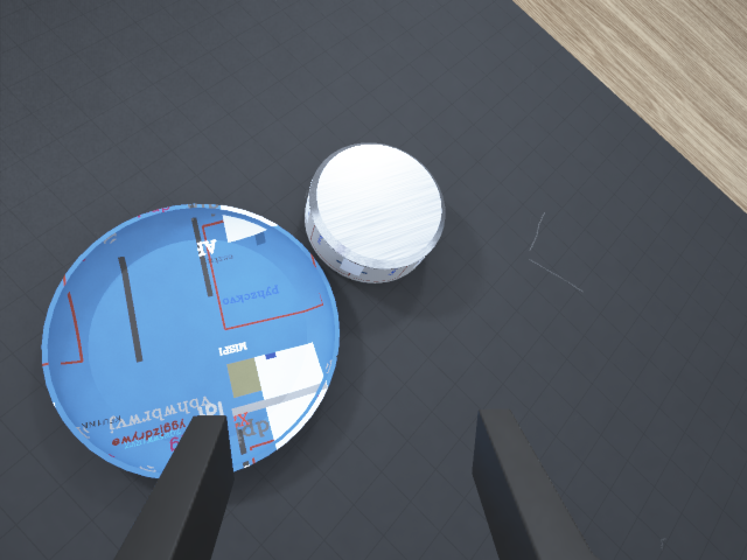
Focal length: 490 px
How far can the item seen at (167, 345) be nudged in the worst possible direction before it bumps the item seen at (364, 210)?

0.7 cm.

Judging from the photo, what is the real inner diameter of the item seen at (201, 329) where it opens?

14.5 cm.

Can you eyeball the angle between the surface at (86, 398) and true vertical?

57°.

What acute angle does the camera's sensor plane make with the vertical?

67°.

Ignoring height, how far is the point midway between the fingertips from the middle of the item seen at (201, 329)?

8.3 cm.

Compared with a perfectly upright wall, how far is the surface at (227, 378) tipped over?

90°.

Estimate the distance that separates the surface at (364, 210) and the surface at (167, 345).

13.4 cm.

